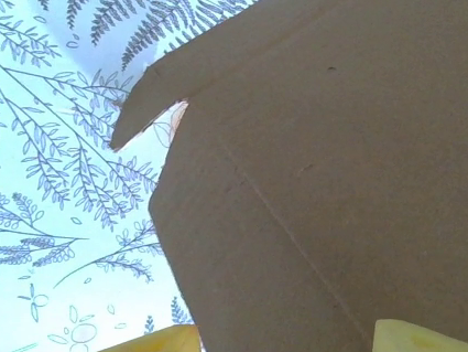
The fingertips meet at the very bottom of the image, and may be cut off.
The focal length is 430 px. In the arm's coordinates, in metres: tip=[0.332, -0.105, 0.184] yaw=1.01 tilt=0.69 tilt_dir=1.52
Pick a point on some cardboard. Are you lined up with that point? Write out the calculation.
Cardboard: at (400, 147)
Where the gripper would land if lowered vertically: (102, 218)
Gap right in the image ≈ 0.057 m
Gap up in the image ≈ 0.039 m
Image right, in the arm's axes = (cos(yaw), sin(yaw)) = (cos(1.01), sin(1.01)) = (0.532, 0.847)
Image up, in the arm's axes = (-sin(yaw), cos(yaw)) = (-0.847, 0.532)
Move = gap right × image right + gap up × image up = 0.057 × (0.532, 0.847) + 0.039 × (-0.847, 0.532) = (-0.003, 0.069) m
Goal = tip + move = (0.332, -0.105) + (-0.003, 0.069) = (0.329, -0.036) m
Length of the move = √((-0.003)² + 0.069²) = 0.069 m
Lined up (within 0.02 m)? 0.069 ≥ 0.02, so no
